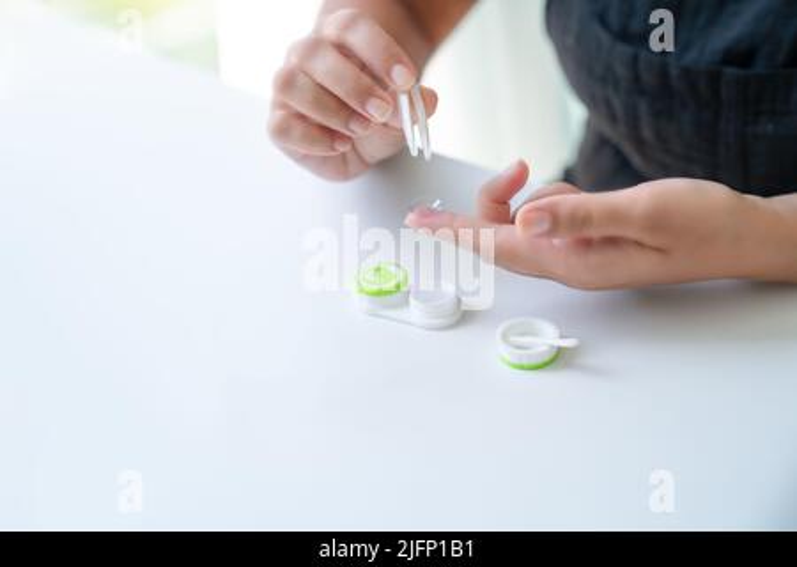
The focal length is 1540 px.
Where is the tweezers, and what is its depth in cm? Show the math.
Position in the image: (415, 123)
Opposite edges: (410, 89), (427, 160)
Size in the image = sqrt((427 - 410)^2 + (160 - 89)^2) = 73 px
True size ≈ 3.9 cm
Depth = focal length * true size / size in the image = 1540 * 3.9 / 73 = 82.3 cm
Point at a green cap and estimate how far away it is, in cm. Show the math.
Position in the image: (383, 280)
Opposite edges: (358, 284), (408, 277)
Size in the image = sqrt((408 - 358)^2 + (284 - 277)^2) = 50 px
True size ≈ 2.6 cm
Depth = focal length * true size / size in the image = 1540 * 2.6 / 50 = 80.1 cm
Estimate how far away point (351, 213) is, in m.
0.87
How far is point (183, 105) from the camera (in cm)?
96.8
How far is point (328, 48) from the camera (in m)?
0.84
